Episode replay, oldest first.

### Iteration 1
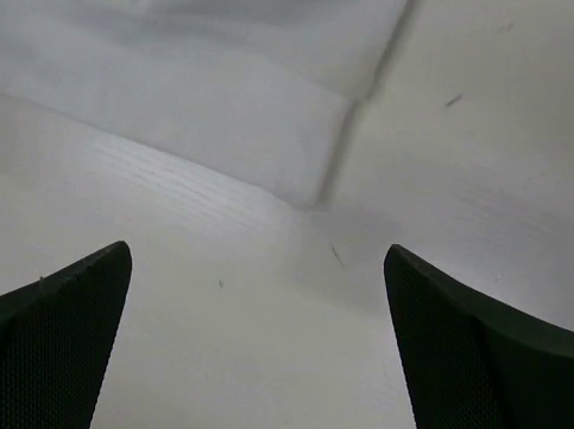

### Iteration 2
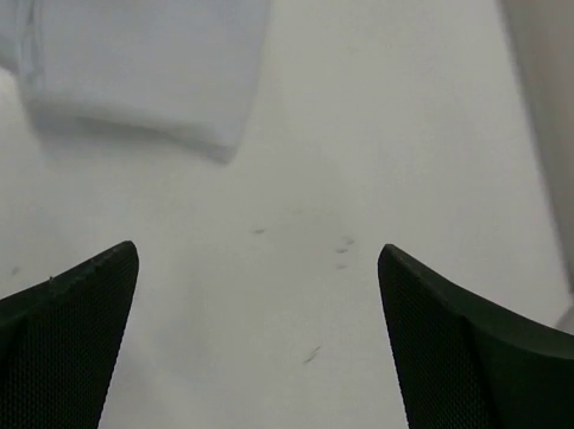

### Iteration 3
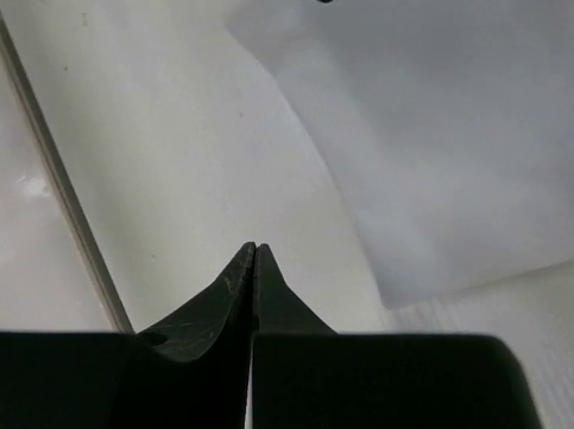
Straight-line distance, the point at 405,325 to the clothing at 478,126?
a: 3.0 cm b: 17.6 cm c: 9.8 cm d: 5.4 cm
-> c
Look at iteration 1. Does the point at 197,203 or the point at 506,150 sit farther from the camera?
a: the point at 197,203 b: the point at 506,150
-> a
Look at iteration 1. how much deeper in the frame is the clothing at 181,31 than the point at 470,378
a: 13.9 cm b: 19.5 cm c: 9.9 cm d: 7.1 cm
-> a
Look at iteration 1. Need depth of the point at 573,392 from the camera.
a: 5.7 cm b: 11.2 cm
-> a
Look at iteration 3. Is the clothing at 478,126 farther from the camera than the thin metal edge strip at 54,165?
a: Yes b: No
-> b
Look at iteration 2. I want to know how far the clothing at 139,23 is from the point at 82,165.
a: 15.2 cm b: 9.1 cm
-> b
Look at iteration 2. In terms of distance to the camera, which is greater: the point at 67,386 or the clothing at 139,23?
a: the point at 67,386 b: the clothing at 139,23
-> b
